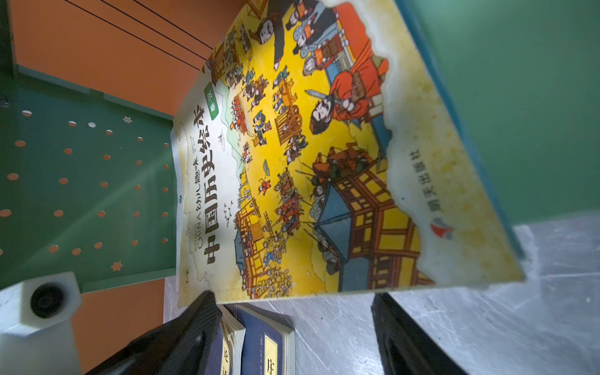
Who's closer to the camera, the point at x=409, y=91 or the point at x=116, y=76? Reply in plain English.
Of the point at x=409, y=91 and the point at x=116, y=76, the lower depth value goes to the point at x=409, y=91.
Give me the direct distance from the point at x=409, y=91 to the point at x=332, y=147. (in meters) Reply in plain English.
The point at x=409, y=91 and the point at x=332, y=147 are 0.041 m apart.
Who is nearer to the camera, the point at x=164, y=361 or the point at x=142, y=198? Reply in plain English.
For the point at x=164, y=361 versus the point at x=142, y=198, closer to the camera is the point at x=164, y=361.
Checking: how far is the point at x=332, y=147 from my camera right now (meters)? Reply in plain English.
The camera is separated from the point at x=332, y=147 by 0.111 m.
